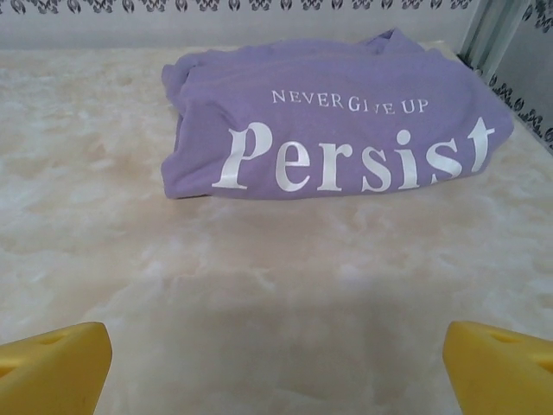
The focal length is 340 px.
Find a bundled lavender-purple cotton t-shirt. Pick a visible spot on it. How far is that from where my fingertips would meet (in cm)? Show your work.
Where the fingertips would meet: at (278, 339), depth ~ 9.3 cm
Bundled lavender-purple cotton t-shirt: at (292, 118), depth ~ 22.5 cm
Forward = object depth - fingertip depth = 22.5 - 9.3 = 13.2 cm
Right of the fingertips ~ 1.0 cm
Down from the fingertips ~ -9.6 cm
Total distance = sqrt(forward**2 + right**2 + down**2) = sqrt(13.2**2 + 1.0**2 + (-9.6)**2) = 16.4 cm
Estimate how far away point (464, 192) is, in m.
0.24
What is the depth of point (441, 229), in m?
0.22
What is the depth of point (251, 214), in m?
0.23
